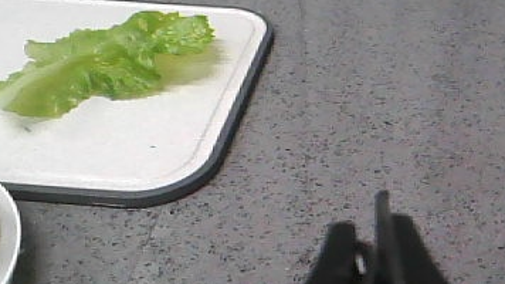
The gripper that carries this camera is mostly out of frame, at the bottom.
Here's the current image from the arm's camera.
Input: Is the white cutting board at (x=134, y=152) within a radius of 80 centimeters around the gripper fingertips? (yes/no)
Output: yes
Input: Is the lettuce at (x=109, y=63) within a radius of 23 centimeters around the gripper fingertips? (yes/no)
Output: no
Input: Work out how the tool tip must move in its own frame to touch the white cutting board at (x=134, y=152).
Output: left: 14.2 centimeters / down: 11.8 centimeters / forward: 28.6 centimeters
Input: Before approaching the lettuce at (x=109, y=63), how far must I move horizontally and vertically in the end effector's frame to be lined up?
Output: left: 17.8 centimeters / down: 8.7 centimeters
